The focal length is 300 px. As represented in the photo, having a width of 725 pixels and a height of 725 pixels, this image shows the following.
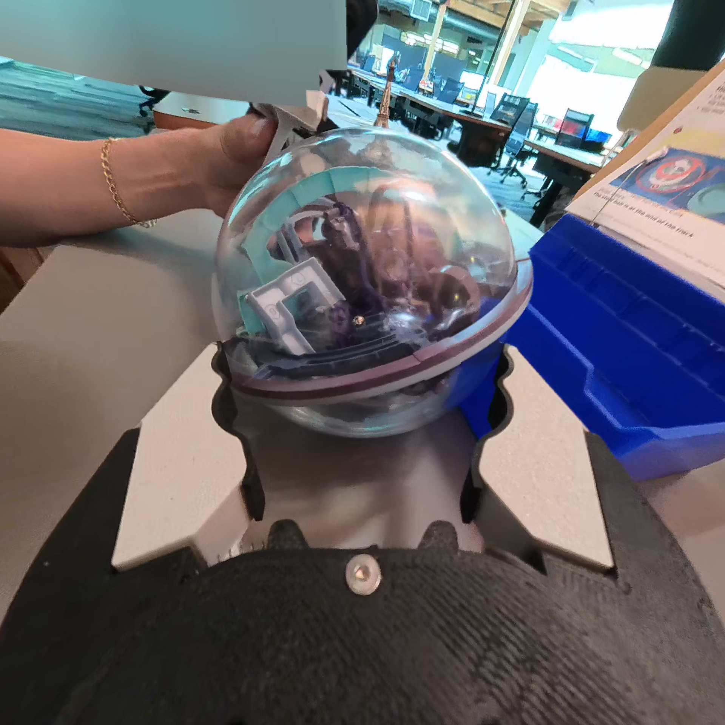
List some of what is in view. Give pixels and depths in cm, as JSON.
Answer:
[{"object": "bench", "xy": [98, 313], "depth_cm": 22.6}, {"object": "small steel ball", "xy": [358, 320], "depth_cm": 10.9}, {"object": "blue bin", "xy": [627, 353], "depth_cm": 29.1}, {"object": "maze ball", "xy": [372, 274], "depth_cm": 11.1}]

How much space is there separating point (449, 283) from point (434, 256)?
1.2 cm

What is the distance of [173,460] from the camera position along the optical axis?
0.239 ft

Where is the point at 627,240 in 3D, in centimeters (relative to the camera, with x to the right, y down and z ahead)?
(26.7, -12.3, 30.7)

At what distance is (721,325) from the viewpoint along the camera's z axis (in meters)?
0.235

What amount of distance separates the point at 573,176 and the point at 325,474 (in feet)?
7.709

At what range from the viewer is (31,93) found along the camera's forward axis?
9.471 feet

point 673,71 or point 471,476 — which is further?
point 673,71

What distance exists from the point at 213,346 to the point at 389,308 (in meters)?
0.069

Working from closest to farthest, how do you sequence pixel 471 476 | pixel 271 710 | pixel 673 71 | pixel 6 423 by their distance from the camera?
1. pixel 271 710
2. pixel 471 476
3. pixel 6 423
4. pixel 673 71

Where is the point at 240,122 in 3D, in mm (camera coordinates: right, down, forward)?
(-83, -164, 208)

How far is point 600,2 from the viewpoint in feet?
14.174

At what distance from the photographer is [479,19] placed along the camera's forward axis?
184.66 inches

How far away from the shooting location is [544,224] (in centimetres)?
234.3

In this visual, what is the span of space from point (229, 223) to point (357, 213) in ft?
0.187

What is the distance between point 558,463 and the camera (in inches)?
2.87

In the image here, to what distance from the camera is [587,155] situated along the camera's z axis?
1930mm

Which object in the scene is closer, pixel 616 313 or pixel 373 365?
pixel 373 365
